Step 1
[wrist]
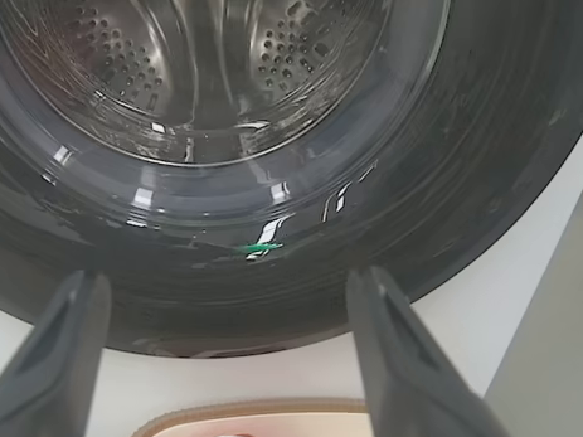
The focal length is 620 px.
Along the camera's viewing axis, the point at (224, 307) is 45 cm out.
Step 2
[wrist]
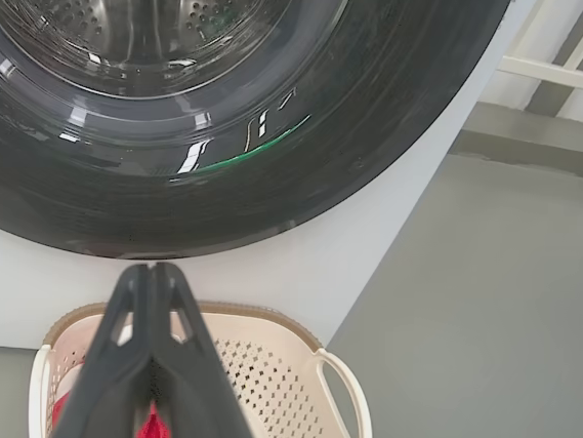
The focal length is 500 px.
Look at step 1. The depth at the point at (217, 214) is 45 cm.
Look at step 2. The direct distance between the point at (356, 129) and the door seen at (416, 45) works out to 7 cm.
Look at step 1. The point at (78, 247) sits 41 cm from the camera.
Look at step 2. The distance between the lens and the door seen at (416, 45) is 38 cm.
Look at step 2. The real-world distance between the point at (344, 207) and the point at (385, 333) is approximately 37 cm.
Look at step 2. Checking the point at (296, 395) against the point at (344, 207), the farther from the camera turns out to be the point at (296, 395).
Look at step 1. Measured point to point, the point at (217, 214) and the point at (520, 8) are 24 cm apart.
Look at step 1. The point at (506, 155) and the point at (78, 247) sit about 29 cm from each other.
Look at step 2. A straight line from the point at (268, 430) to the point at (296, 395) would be 6 cm long.
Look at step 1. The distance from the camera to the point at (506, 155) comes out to 40 cm.
